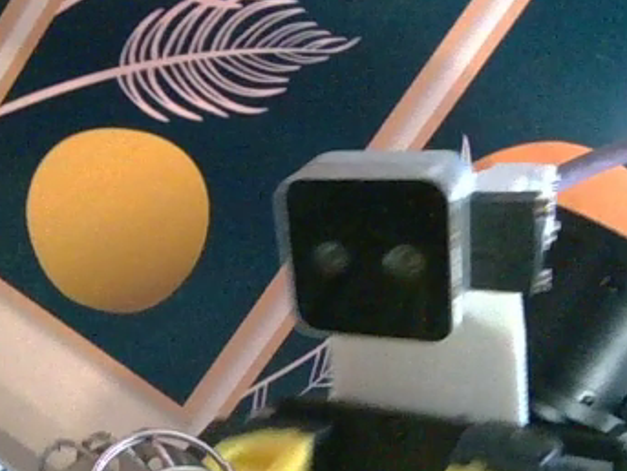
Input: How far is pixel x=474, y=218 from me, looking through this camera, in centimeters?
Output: Roughly 16.5 centimeters from the viewpoint.
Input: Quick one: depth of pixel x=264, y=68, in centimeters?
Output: About 67.3 centimeters from the camera.
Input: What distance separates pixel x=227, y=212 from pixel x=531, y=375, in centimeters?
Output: It comes to 47.6 centimeters.
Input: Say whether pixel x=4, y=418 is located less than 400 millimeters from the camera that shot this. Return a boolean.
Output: false
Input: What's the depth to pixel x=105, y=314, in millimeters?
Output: Estimated at 689 millimeters.
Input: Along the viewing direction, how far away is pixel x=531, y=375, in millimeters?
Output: 235 millimeters, roughly.
